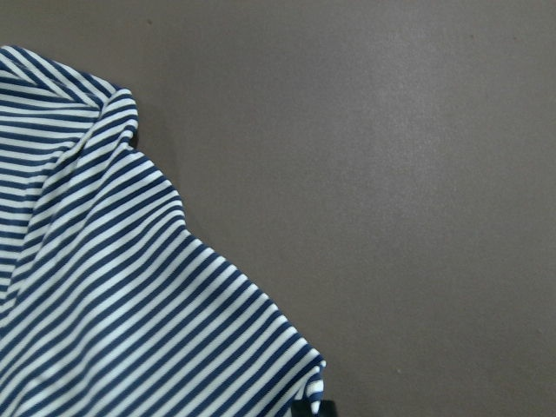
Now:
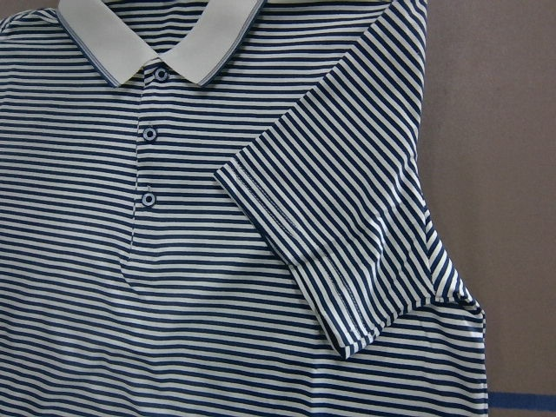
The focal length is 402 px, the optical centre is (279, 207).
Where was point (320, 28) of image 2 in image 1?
out of view
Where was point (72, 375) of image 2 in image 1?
out of view
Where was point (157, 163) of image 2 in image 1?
out of view
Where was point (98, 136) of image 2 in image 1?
out of view
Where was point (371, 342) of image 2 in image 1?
out of view
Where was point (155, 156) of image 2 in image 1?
out of view
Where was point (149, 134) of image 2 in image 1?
out of view
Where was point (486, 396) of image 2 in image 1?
out of view
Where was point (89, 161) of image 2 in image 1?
out of view
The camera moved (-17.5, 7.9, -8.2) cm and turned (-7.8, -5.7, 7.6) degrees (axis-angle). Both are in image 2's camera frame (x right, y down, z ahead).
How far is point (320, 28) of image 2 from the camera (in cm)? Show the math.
In image 1: out of view, so can't triangulate
Estimated depth ≈ 30.1 cm
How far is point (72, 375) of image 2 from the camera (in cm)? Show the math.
In image 1: out of view, so can't triangulate
Estimated depth ≈ 30.0 cm
